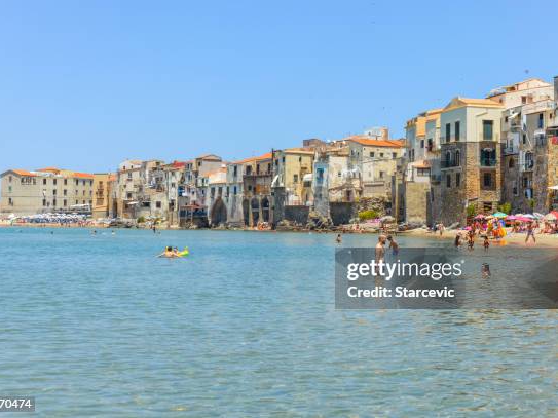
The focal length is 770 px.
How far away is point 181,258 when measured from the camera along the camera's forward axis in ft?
161

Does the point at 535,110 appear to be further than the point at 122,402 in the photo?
Yes

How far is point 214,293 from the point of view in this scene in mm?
26077

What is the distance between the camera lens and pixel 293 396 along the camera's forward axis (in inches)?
432

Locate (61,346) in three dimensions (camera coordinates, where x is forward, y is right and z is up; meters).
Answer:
(14.83, -4.18, -2.64)

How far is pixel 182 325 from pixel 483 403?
8950 millimetres

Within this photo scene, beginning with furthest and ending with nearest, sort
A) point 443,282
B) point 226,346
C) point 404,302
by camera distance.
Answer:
point 443,282 > point 404,302 > point 226,346

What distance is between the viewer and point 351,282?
29.2 metres

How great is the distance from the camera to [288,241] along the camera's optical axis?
243 feet

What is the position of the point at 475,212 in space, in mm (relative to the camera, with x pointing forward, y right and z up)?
(69949, 17766, -280)

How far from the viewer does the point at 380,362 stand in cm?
1333

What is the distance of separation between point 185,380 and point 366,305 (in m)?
9.87

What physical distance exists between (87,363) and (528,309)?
11982 millimetres

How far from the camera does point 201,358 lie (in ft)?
44.5

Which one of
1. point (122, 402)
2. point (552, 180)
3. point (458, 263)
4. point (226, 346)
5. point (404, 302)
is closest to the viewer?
point (122, 402)

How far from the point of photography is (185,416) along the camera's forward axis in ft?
32.5

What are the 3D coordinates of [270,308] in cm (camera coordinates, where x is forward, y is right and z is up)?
(2123, -23, -274)

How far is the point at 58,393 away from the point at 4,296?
48.7 feet

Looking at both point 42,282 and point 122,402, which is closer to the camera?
point 122,402

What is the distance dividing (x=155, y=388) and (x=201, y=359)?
7.09ft

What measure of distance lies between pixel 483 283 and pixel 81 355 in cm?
1738

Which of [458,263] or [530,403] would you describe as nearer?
[530,403]

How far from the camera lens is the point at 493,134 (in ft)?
232
